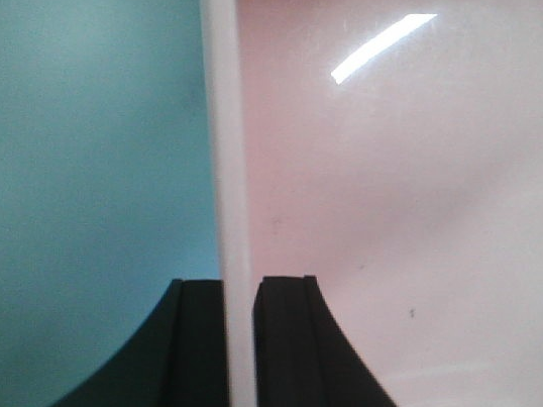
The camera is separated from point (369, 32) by 198 millimetres.
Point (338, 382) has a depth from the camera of 78 millimetres.
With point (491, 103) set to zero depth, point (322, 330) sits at -144 millimetres.
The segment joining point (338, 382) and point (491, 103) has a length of 195 millimetres.
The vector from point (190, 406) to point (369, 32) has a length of 164 millimetres.
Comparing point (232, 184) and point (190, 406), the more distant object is point (232, 184).
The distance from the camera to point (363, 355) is 212 millimetres.
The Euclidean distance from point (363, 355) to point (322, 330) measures 131 millimetres.
